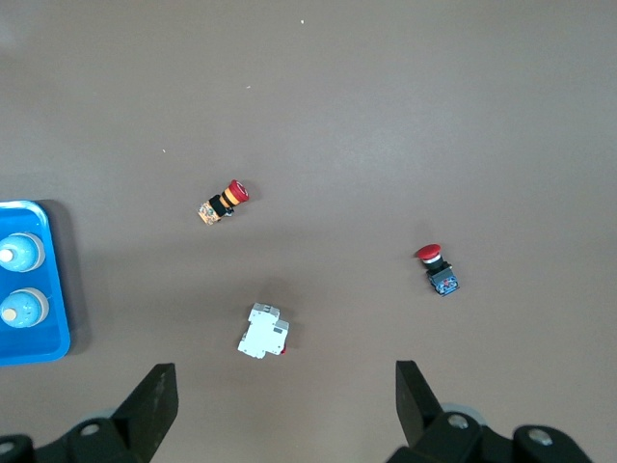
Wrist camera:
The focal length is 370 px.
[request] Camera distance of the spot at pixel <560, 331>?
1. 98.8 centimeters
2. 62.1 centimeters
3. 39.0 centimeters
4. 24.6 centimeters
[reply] 2
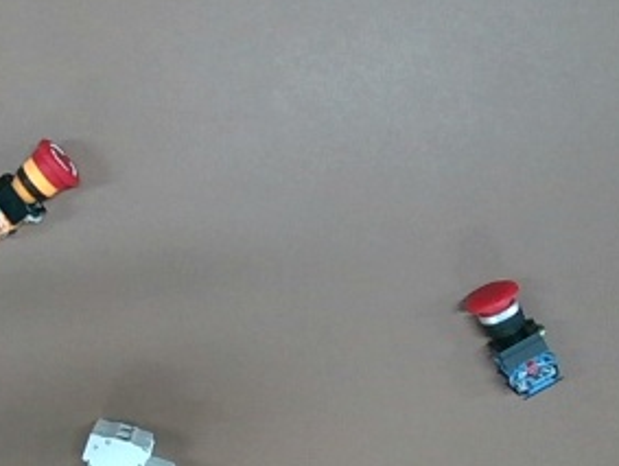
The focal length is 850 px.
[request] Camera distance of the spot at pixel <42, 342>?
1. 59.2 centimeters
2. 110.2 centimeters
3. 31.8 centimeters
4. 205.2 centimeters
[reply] 1
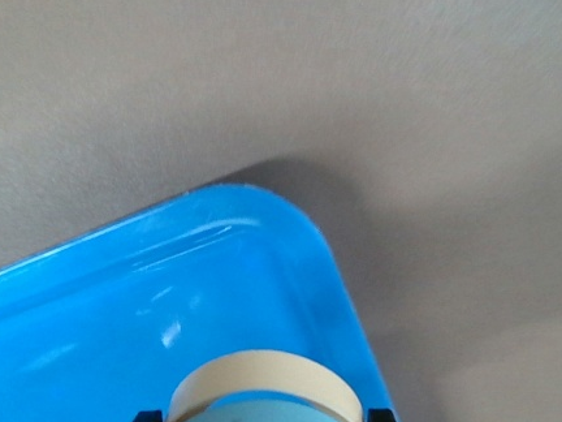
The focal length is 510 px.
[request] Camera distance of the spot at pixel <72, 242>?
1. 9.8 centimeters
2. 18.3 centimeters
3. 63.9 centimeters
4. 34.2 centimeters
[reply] 2
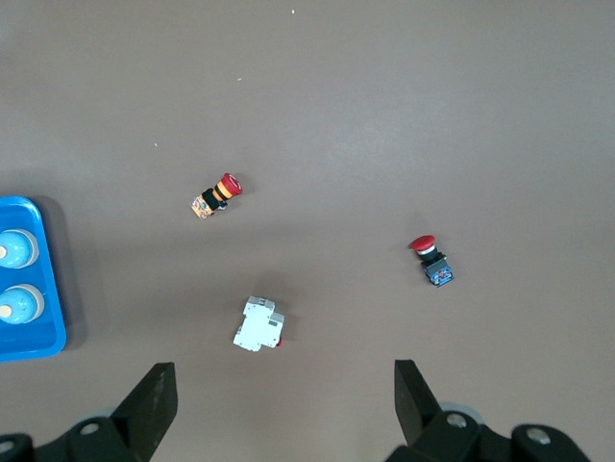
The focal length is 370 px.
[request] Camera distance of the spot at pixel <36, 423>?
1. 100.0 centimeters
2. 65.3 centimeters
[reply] 2
